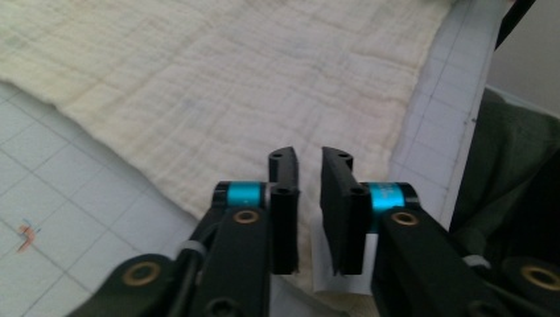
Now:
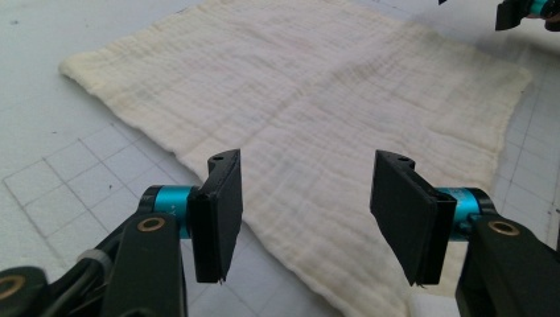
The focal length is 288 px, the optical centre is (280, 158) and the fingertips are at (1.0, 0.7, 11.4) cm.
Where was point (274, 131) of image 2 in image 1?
[175, 69]
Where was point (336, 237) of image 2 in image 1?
[238, 171]
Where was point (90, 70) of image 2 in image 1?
out of view
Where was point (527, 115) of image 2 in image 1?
[455, 29]
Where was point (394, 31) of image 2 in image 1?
out of view
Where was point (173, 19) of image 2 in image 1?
out of view
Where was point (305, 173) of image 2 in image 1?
[209, 110]
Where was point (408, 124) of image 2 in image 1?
[327, 48]
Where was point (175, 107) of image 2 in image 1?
[57, 54]
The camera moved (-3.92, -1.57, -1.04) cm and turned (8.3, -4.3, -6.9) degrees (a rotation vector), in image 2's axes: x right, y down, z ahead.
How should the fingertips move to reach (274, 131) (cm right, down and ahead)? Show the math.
In image 1: (175, 69)
Lens distortion: small
Without the rotation = (175, 69) rotated by (-8.3, 4.3, 6.9) degrees = (210, 105)
Disparity in x = 210 - 274 = -64 px
Pixels from centre = 210 - 280 = -70 px
Depth = (focal length * move right - pixels from centre * move ahead) / disparity = (288 * (-3.92) - (-70) * (-1.04)) / (-64) = (-1128.96 - 72.8) / (-64) = -1201.76 / (-64) = 18.8 cm
Right of the camera = (x - centre x) * depth / focal length = (274 - 280) * 18.8 / 288 = -0.4 cm
Down from the camera = (y - centre y) * depth / focal length = (131 - 158) * 18.8 / 288 = -1.8 cm
Offset = (right, down, depth) - fingertips = (-0.4, -1.8, 18.8) - (1.0, 0.7, 11.4) = (-1.4, -2.5, 7.4) cm
Would the fingertips close on that exact spot? no
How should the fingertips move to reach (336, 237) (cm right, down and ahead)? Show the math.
In image 1: (238, 171)
Lens distortion: small
Without the rotation = (238, 171) rotated by (-8.3, 4.3, 6.9) degrees = (256, 209)
Disparity in x = 256 - 336 = -80 px
Pixels from centre = 256 - 280 = -24 px
Depth = (focal length * move right - pixels from centre * move ahead) / disparity = (288 * (-3.92) - (-24) * (-1.04)) / (-80) = (-1128.96 - 24.96) / (-80) = -1153.92 / (-80) = 14.4 cm
Right of the camera = (x - centre x) * depth / focal length = (336 - 280) * 14.4 / 288 = 2.8 cm
Down from the camera = (y - centre y) * depth / focal length = (237 - 158) * 14.4 / 288 = 4.0 cm
Offset = (right, down, depth) - fingertips = (2.8, 4.0, 14.4) - (1.0, 0.7, 11.4) = (1.8, 3.3, 3.0) cm
Would the fingertips close on that exact spot? no
